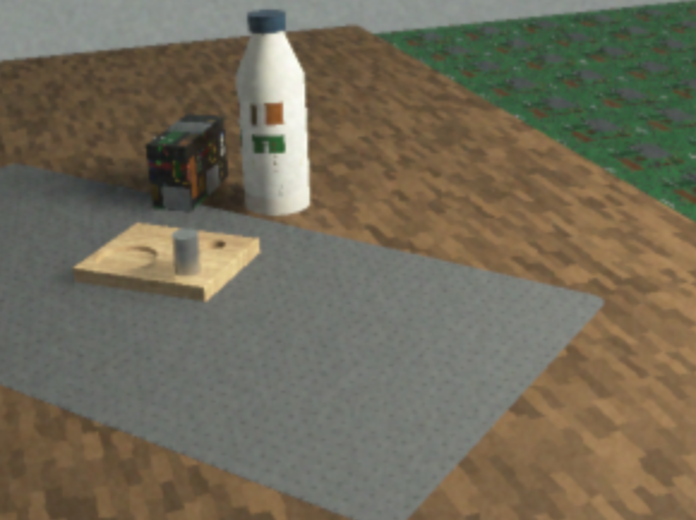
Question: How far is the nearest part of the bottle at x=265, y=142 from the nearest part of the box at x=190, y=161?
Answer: 1.5 in

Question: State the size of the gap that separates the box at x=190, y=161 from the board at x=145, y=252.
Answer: 2.2 in

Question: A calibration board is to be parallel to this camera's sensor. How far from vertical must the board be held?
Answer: 24 deg

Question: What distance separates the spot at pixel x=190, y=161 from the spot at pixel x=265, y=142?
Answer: 2.7 in

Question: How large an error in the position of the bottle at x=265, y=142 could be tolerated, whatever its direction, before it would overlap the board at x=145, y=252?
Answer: 2.8 in

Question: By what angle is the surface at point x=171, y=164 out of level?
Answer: 90 deg

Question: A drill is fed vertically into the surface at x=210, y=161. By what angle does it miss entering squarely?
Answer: 90 deg

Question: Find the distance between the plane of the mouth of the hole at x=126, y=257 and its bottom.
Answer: 0.2 in

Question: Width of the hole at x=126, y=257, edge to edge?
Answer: 1.7 in

